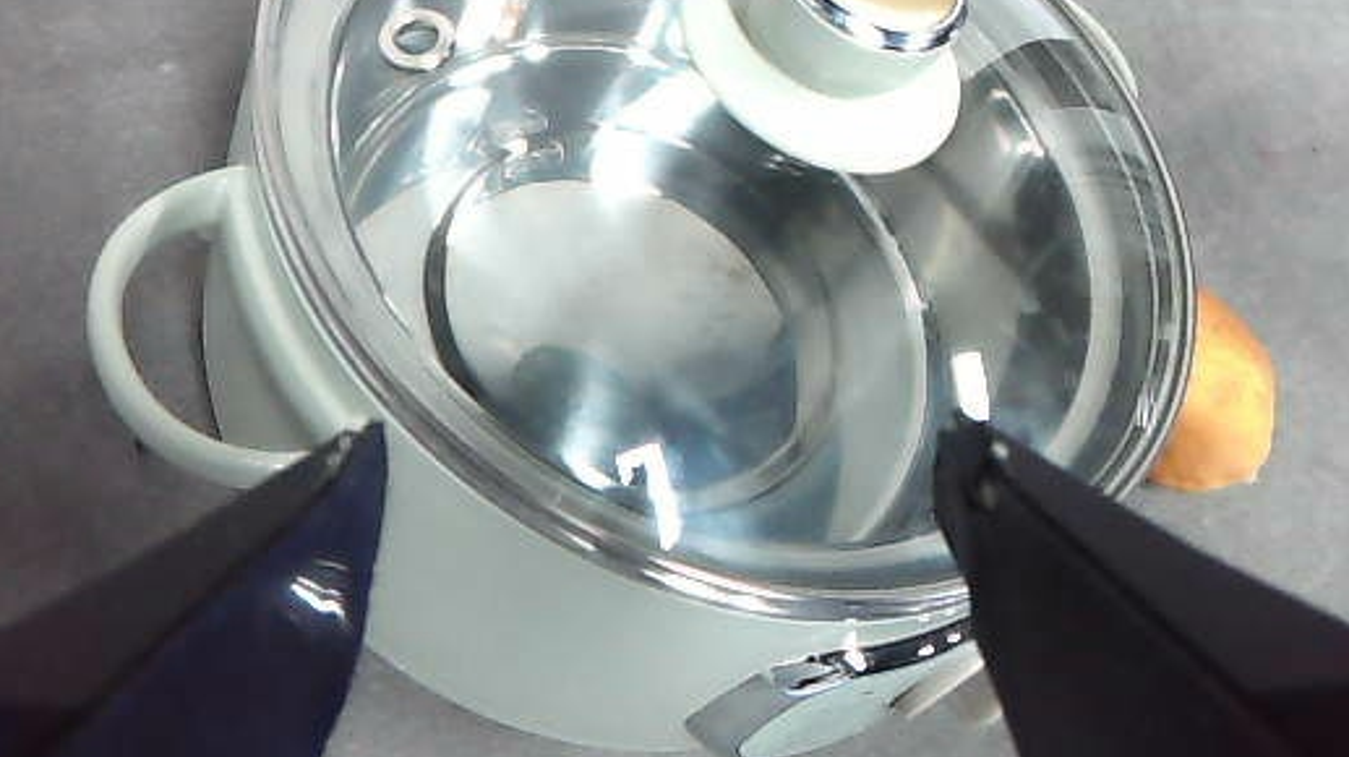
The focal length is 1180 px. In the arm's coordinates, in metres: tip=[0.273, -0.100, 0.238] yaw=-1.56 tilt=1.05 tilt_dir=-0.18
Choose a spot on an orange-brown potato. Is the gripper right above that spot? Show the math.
Orange-brown potato: pixel (1227, 416)
Going straight down, the gripper lands: below the picture
Gap right in the picture: about 0.263 m
Gap up in the picture: about 0.139 m
Picture right, in the arm's axes = (cos(yaw), sin(yaw)) = (cos(-1.56), sin(-1.56)) = (0.011, -1.000)
Picture up, in the arm's axes = (-sin(yaw), cos(yaw)) = (1.000, 0.011)
Move = gap right * picture right + gap up * picture up = 0.263 * (0.011, -1.000) + 0.139 * (1.000, 0.011) = (0.142, -0.261) m
Target = tip + move = (0.273, -0.100) + (0.142, -0.261) = (0.415, -0.361) m
Distance to move = sqrt(0.142^2 + (-0.261)^2) = 0.297 m
Lined up (within 0.02 m)? 0.297 >= 0.02, so no
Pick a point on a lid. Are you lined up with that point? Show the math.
Lid: pixel (687, 343)
Going straight down, the gripper lands: below the picture
Gap right in the picture: about 0.073 m
Gap up in the picture: about 0.147 m
Picture right, in the arm's axes = (cos(yaw), sin(yaw)) = (cos(-1.56), sin(-1.56)) = (0.011, -1.000)
Picture up, in the arm's axes = (-sin(yaw), cos(yaw)) = (1.000, 0.011)
Move = gap right * picture right + gap up * picture up = 0.073 * (0.011, -1.000) + 0.147 * (1.000, 0.011) = (0.148, -0.071) m
Target = tip + move = (0.273, -0.100) + (0.148, -0.071) = (0.421, -0.171) m
Distance to move = sqrt(0.148^2 + (-0.071)^2) = 0.164 m
Lined up (within 0.02 m)? 0.164 >= 0.02, so no
